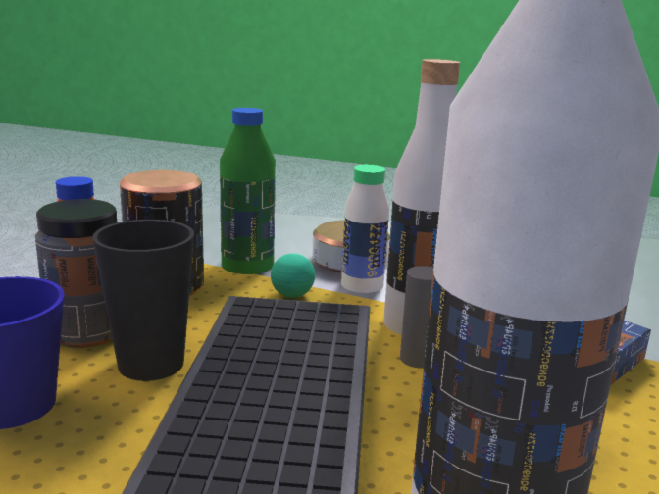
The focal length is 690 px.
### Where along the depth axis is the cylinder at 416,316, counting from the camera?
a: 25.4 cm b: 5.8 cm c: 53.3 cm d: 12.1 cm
c

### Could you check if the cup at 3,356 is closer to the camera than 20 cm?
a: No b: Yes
a

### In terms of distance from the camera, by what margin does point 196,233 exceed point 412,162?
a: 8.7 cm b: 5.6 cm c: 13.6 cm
a

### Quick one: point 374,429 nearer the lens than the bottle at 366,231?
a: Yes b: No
a

